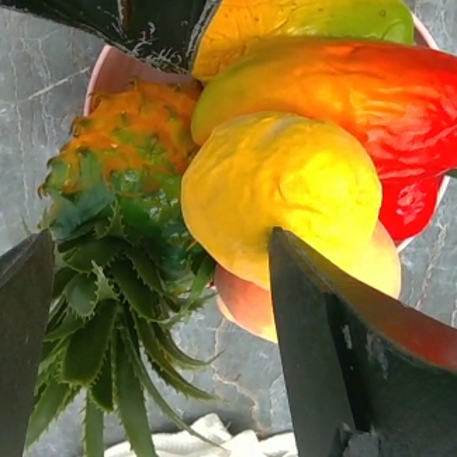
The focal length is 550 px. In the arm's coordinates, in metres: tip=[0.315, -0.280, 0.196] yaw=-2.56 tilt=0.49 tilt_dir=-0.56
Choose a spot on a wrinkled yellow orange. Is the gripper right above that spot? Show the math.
Wrinkled yellow orange: pixel (269, 169)
Spot straight below the gripper: (184, 187)
Offset right in the picture ≈ 0.026 m
Offset up in the picture ≈ 0.013 m
Picture right, in the arm's axes = (cos(yaw), sin(yaw)) = (cos(-2.56), sin(-2.56)) = (-0.836, -0.549)
Picture up, in the arm's axes = (-sin(yaw), cos(yaw)) = (0.549, -0.836)
Move = offset right · picture right + offset up · picture up = 0.026 · (-0.836, -0.549) + 0.013 · (0.549, -0.836) = (-0.015, -0.025) m
Target = tip + move = (0.315, -0.280) + (-0.015, -0.025) = (0.300, -0.305) m
Distance to move = √((-0.015)² + (-0.025)²) = 0.029 m
Lined up (within 0.02 m)? 0.029 ≥ 0.02, so no
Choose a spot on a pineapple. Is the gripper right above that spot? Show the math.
Pineapple: pixel (132, 274)
Spot straight below the gripper: (184, 187)
Offset right in the picture ≈ -0.022 m
Offset up in the picture ≈ -0.045 m
Picture right, in the arm's axes = (cos(yaw), sin(yaw)) = (cos(-2.56), sin(-2.56)) = (-0.836, -0.549)
Picture up, in the arm's axes = (-sin(yaw), cos(yaw)) = (0.549, -0.836)
Move = offset right · picture right + offset up · picture up = -0.022 · (-0.836, -0.549) + (-0.045) · (0.549, -0.836) = (-0.006, 0.050) m
Target = tip + move = (0.315, -0.280) + (-0.006, 0.050) = (0.309, -0.230) m
Distance to move = √((-0.006)² + 0.050²) = 0.050 m
Lined up (within 0.02 m)? 0.050 ≥ 0.02, so no
